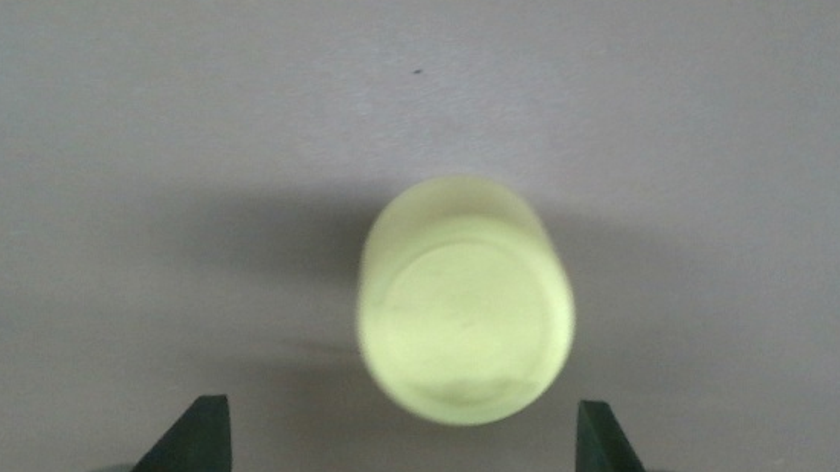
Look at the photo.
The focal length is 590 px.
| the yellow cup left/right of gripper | Right. |
